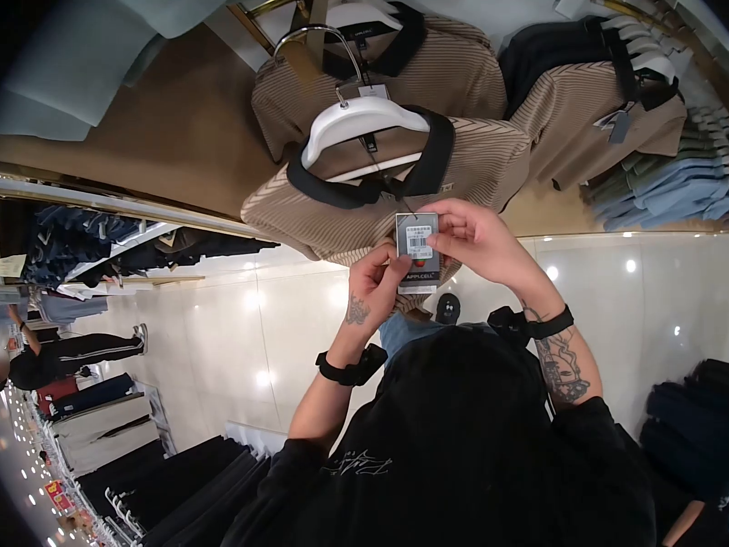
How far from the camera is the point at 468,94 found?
1.445ft

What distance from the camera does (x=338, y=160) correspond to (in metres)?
0.342

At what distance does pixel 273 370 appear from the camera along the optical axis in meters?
1.659

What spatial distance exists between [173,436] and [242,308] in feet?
5.781

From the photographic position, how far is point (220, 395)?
1.792m

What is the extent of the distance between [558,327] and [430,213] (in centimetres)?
20.8

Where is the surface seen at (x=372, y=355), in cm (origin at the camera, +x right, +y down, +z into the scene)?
(1.2, 12.3, 40.9)

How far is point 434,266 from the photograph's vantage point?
1.089 ft

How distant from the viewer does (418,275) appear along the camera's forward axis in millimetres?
338

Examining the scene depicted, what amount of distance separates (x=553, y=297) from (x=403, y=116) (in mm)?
254

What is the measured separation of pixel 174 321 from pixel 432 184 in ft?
7.488

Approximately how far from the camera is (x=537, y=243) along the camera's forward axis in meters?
1.302

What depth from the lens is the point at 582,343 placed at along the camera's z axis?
0.266 metres

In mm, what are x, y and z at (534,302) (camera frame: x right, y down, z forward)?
(192, 32, 272)

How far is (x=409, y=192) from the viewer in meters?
0.340

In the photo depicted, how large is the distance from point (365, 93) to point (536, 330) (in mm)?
475

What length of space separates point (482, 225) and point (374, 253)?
0.131 metres

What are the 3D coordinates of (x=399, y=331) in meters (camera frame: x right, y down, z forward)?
(0.087, 0.146, 0.695)
